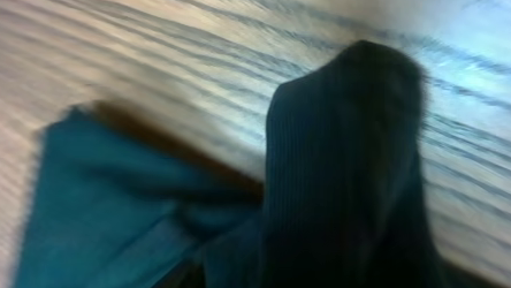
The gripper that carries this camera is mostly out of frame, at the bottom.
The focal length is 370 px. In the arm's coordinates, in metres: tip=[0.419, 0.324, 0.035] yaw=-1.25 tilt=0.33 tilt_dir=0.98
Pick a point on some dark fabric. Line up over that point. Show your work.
Dark fabric: at (329, 277)
Where the gripper would land: (281, 253)
Gap right in the picture ≈ 0.014 m
Gap up in the picture ≈ -0.006 m
Picture right, in the arm's axes = (cos(yaw), sin(yaw)) = (cos(-1.25), sin(-1.25)) = (0.315, -0.949)
Picture up, in the arm's axes = (-sin(yaw), cos(yaw)) = (0.949, 0.315)
Move = gap right · picture right + gap up · picture up = 0.014 · (0.315, -0.949) + (-0.006) · (0.949, 0.315) = (-0.001, -0.015) m
New position = tip + move = (0.419, 0.324) + (-0.001, -0.015) = (0.418, 0.309) m
Length of the move = √((-0.001)² + (-0.015)²) = 0.015 m
Lined up to begin with (within 0.02 m)? 0.015 < 0.02, so yes
